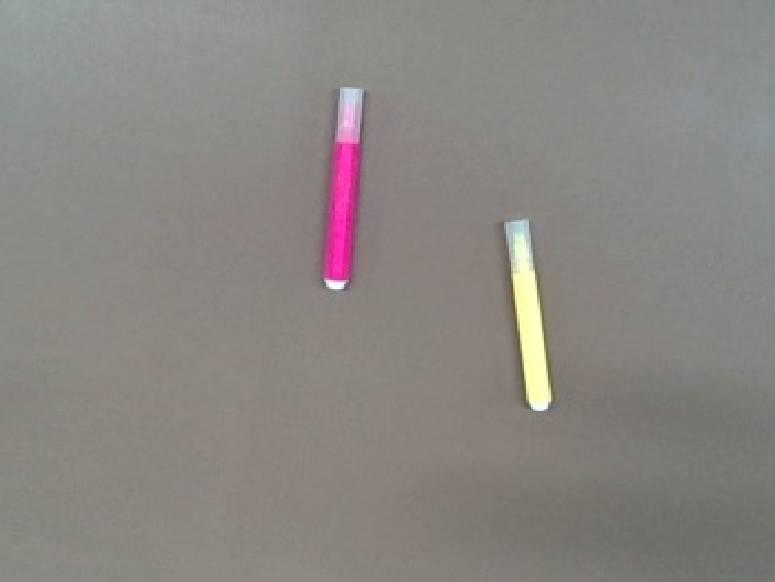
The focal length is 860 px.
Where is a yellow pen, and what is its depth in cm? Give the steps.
Position in the image: (529, 316)
Endpoints: (516, 221), (540, 411)
Apparent size = √((540 − 516)² + (411 − 221)²) = 192 px
Real size ≈ 13.2 cm
Depth = focal length × real size / apparent size = 860 × 13.2 / 192 = 59.1 cm
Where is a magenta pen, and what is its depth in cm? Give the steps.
Position in the image: (343, 185)
Endpoints: (336, 290), (351, 88)
Apparent size = √((351 − 336)² + (290 − 88)²) = 203 px
Real size ≈ 13.3 cm
Depth = focal length × real size / apparent size = 860 × 13.3 / 203 = 56.3 cm
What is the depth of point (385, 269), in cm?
59.0
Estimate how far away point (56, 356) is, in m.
0.62
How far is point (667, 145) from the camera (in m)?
0.56
